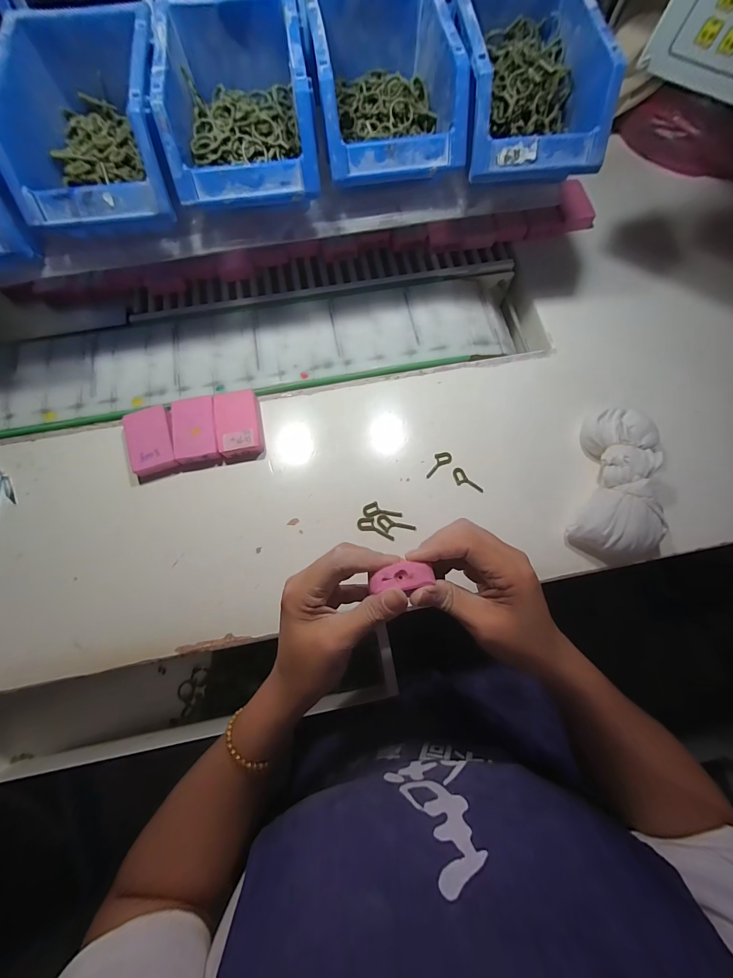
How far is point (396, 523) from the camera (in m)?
0.360
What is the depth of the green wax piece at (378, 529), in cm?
36.5
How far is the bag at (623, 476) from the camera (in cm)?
35.3
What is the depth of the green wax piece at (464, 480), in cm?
37.7
